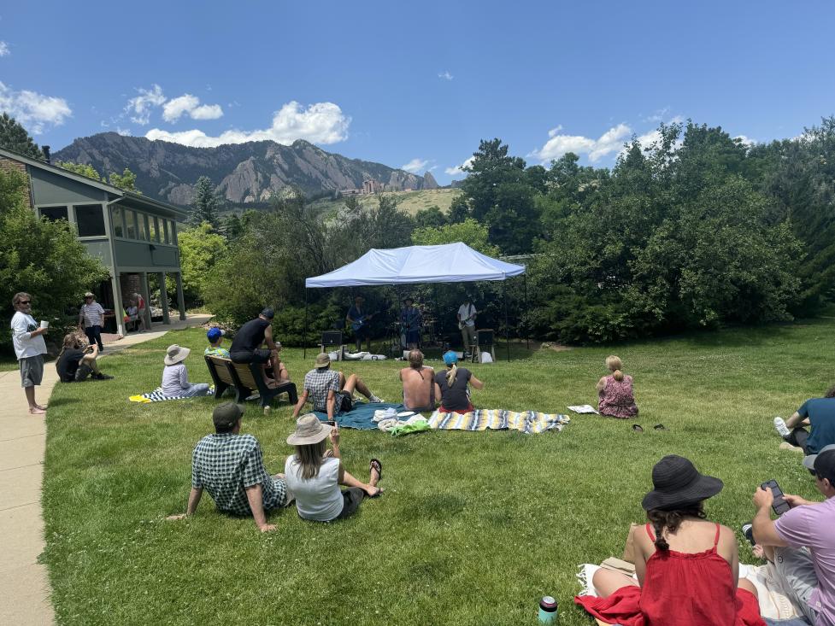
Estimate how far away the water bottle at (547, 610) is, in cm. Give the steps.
Endpoints: (547, 595), (547, 624)
True size ≈ 14.8 cm
Size in the image = 624 − 595 = 29 px
Focal length ≈ 520 px
Depth = focal length × true size ÷ size in the image = 520 × 14.8 ÷ 29 = 265.4 cm
